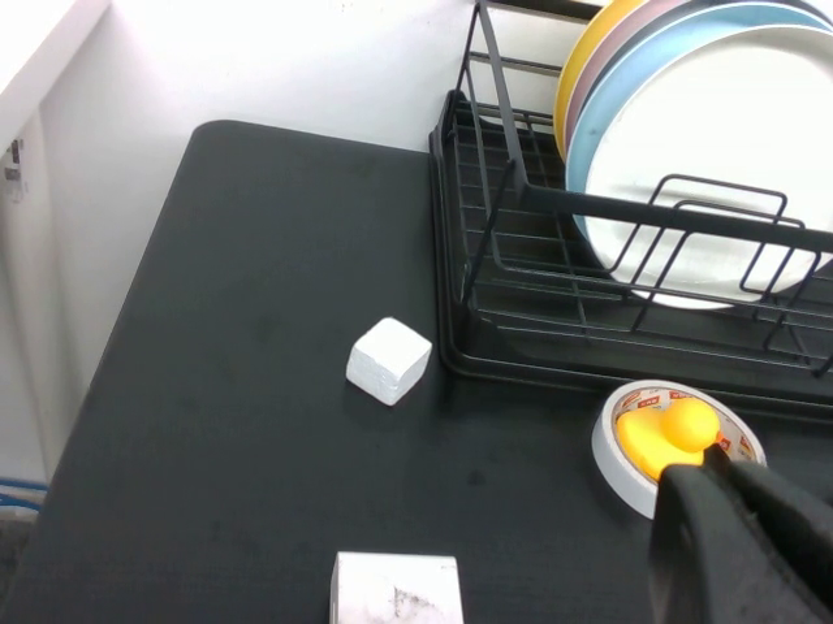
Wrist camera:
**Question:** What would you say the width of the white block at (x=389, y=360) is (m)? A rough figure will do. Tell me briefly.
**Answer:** Width-wise, the white block at (x=389, y=360) comes in at 0.04 meters.

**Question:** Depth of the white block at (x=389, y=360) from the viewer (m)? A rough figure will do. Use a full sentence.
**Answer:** The distance between the camera and the white block at (x=389, y=360) comes out to 0.45 meters.

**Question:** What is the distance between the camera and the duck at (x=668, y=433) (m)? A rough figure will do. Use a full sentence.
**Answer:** The distance between the lens and the duck at (x=668, y=433) is 0.44 meters.

